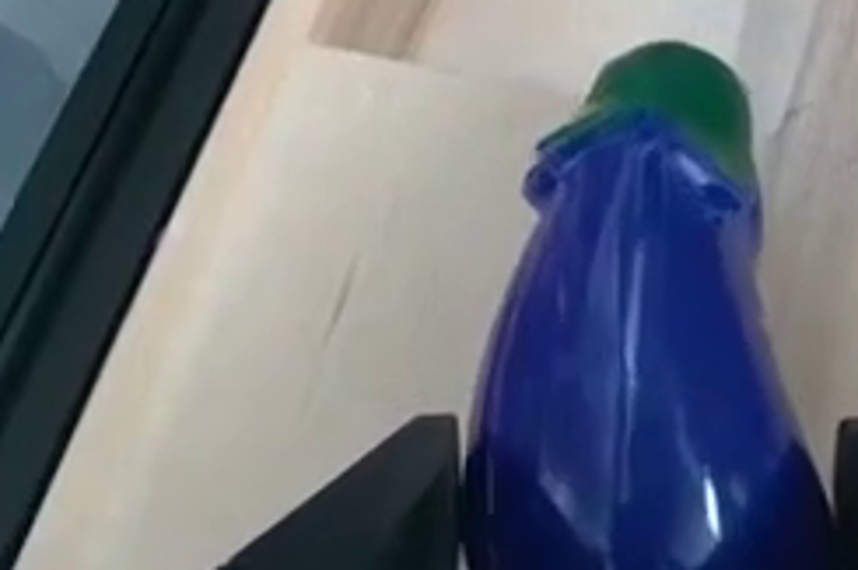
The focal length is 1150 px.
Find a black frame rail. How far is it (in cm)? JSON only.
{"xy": [155, 173], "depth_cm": 14.6}
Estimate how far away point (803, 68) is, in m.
0.147
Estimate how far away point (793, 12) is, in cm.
15.0
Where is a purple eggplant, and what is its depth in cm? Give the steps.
Pixel: (646, 505)
Edge pixels: (469, 438), (775, 377)
Span in the image = √((775 − 469)² + (438 − 377)²) = 312 px
Real span ≈ 2.7 cm
Distance = focal length × real span ÷ span in the image = 1150 × 2.7 ÷ 312 = 10.0 cm
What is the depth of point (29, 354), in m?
0.137
